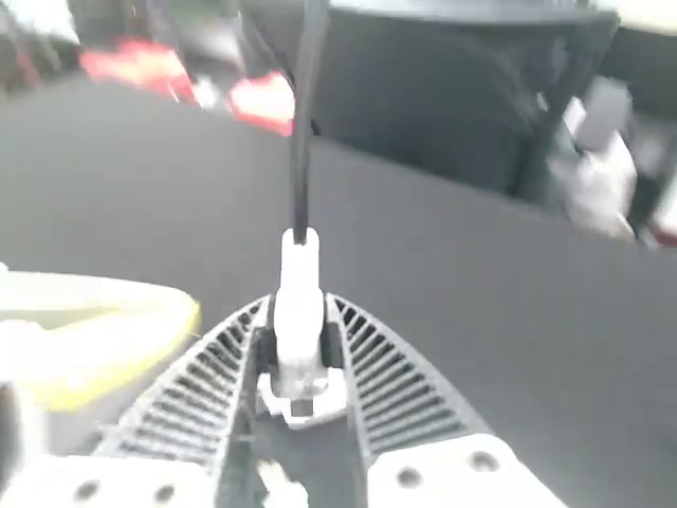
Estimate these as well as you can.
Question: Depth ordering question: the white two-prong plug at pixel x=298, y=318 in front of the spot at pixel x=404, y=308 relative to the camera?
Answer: yes

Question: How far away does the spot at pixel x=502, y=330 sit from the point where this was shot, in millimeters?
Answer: 335 mm

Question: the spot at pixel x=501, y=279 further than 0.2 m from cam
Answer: yes

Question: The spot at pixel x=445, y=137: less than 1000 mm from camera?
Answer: yes

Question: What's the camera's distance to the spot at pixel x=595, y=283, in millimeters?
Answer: 372 mm

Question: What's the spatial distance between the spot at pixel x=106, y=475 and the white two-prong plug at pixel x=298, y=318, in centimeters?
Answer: 5.6 cm

